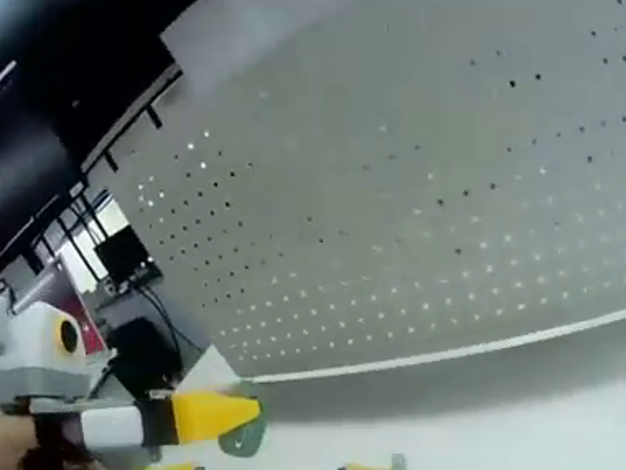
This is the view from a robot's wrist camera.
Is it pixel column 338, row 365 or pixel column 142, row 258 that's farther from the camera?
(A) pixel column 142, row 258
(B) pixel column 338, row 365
(A) pixel column 142, row 258

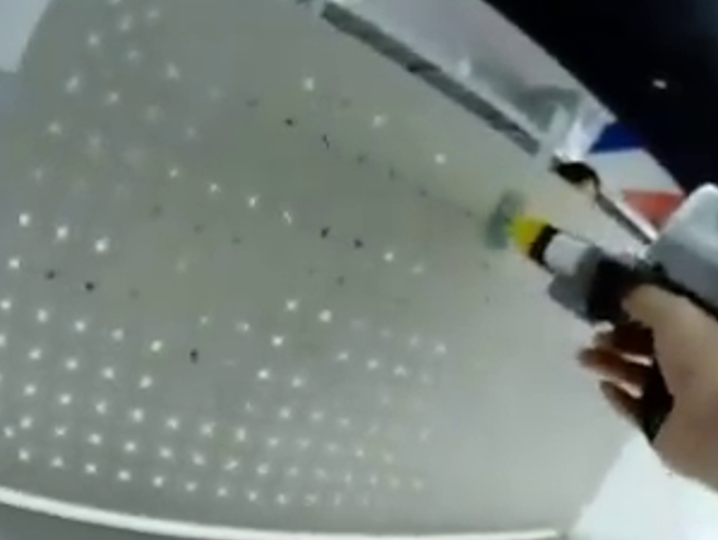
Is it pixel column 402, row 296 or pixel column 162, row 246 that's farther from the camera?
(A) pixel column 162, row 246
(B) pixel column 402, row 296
(B) pixel column 402, row 296

